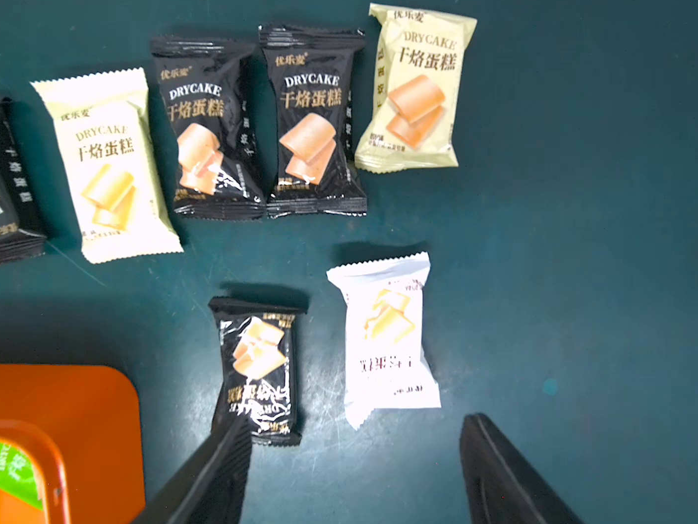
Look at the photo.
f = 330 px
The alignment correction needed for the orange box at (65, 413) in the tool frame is 13.8 cm to the left and 5.3 cm down.
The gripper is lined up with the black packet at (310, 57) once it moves 1.7 cm to the left and 9.5 cm up.
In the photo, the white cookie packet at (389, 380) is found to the right of the gripper.
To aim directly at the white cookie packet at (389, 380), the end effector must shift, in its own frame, down.
